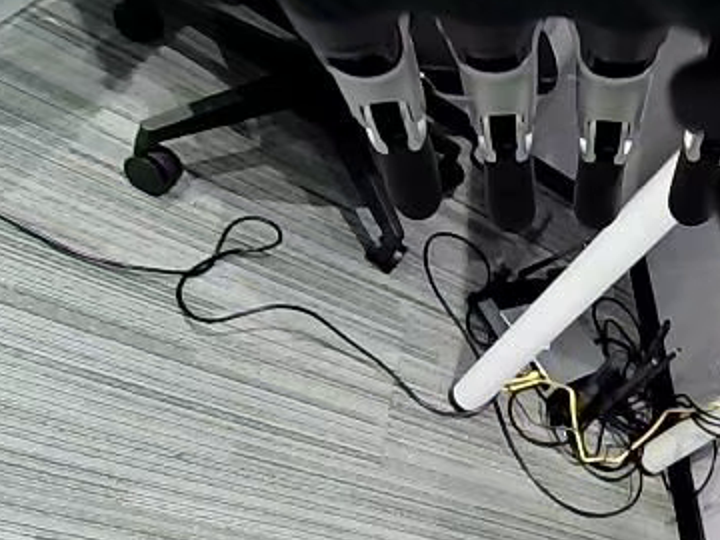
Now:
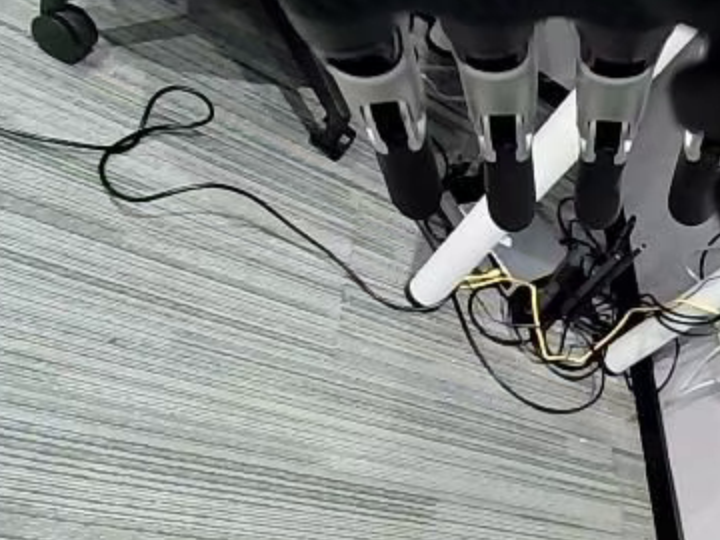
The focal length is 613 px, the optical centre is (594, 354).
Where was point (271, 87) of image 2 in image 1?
[332, 208]
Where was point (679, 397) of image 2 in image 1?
[718, 501]
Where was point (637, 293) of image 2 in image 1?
[672, 393]
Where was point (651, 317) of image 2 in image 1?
[687, 418]
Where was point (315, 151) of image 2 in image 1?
[369, 265]
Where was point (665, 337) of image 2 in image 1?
[702, 438]
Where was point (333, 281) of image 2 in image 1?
[381, 388]
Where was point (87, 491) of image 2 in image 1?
out of view
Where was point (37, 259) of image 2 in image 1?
[115, 378]
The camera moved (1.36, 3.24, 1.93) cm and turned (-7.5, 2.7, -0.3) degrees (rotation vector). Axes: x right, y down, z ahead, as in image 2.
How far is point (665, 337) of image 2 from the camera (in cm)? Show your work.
Match in image 1: (702, 438)
Lens distortion: small
Without the rotation = (702, 438) rotated by (7.5, -2.7, 0.3) degrees = (671, 357)
Shift in y = 357 - 337 = 20 px
Pixels from centre = 357 - 354 = 3 px
Depth = (focal length · move down - pixels from centre · move ahead) / shift = (613 · 3.24 - 3 · 1.93) / 20 = (1986.12 - 5.79) / 20 = 1980.33 / 20 = 99.0 cm
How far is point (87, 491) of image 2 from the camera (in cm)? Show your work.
Match in image 1: out of view, so can't triangulate
Depth ≈ 51.2 cm
